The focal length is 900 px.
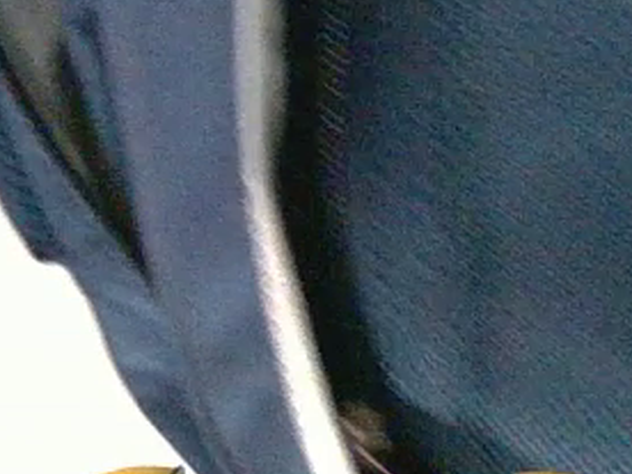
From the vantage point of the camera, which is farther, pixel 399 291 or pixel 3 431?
pixel 3 431

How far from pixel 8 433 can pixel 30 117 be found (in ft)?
0.581

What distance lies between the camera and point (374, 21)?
0.119 metres

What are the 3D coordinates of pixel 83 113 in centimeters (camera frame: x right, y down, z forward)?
(-5.2, -2.8, 20.3)

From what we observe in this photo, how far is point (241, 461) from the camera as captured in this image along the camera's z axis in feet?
0.545

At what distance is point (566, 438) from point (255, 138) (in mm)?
58

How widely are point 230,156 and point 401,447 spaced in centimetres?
5.0

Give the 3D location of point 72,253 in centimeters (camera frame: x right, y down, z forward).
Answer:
(-5.9, 0.4, 22.0)

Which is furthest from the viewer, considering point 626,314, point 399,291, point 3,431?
point 3,431

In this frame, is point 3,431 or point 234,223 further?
point 3,431

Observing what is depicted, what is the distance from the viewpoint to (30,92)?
0.210 metres

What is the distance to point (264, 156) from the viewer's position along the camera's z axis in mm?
127

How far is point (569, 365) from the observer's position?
11.3cm

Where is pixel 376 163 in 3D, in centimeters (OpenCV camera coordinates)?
(0.8, -1.0, 12.4)

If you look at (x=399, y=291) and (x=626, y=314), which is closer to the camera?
(x=626, y=314)

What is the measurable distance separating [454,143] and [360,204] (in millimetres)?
18

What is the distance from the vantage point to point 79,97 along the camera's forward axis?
0.203 meters

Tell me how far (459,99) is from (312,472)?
6.2 cm

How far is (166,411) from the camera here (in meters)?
0.228

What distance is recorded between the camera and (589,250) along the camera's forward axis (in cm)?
10.8

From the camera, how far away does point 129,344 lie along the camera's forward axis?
0.227 meters

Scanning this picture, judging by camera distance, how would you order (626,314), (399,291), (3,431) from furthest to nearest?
1. (3,431)
2. (399,291)
3. (626,314)
